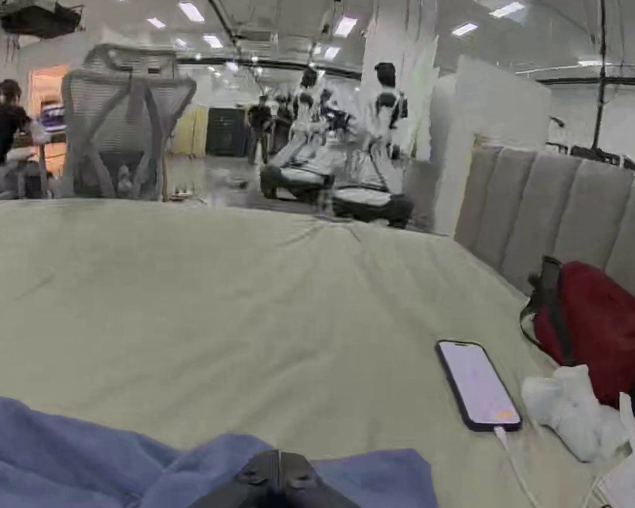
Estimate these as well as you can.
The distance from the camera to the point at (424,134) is 3305 millimetres.
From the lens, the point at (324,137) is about 3810 millimetres away.
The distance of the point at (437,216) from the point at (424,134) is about 944 millimetres.
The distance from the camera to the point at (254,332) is 409 millimetres.
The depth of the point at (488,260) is 877 millimetres.
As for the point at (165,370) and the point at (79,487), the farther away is the point at (165,370).
